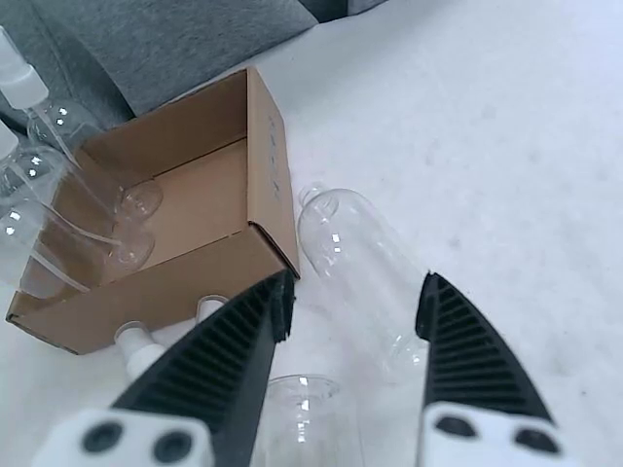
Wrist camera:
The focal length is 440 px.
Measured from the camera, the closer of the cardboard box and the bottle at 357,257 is the bottle.
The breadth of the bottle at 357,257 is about 5 cm.
